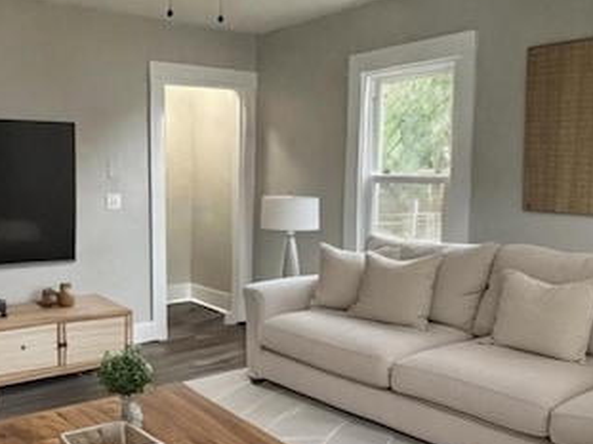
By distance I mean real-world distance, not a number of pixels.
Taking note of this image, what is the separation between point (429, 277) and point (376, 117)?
1.57 m

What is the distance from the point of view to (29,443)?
2.14 meters

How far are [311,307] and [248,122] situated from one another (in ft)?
7.08

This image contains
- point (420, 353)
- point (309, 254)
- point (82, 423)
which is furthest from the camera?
point (309, 254)

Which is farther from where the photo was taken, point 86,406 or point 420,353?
point 420,353

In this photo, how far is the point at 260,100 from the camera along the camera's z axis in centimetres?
547

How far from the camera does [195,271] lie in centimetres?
649

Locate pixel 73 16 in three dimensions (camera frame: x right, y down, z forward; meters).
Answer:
(-1.61, -1.48, 4.32)

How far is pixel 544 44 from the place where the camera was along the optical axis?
11.9 feet

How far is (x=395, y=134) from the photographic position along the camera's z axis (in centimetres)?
455

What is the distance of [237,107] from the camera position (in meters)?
5.51

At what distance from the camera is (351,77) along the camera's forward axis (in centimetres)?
466

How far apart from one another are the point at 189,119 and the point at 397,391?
4.13 meters

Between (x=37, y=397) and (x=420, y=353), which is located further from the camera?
(x=37, y=397)

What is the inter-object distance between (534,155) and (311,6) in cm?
194

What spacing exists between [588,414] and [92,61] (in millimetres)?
3806

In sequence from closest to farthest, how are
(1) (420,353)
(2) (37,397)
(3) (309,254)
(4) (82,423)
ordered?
(4) (82,423), (1) (420,353), (2) (37,397), (3) (309,254)

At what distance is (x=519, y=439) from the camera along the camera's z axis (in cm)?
264

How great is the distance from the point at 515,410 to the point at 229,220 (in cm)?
374

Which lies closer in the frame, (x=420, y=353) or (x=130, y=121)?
(x=420, y=353)

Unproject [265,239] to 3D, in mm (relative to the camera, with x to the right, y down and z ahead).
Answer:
(-292, 157, 5466)

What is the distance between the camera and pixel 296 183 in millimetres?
5189

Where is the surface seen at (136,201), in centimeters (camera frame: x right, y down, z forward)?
(-127, -16, 473)
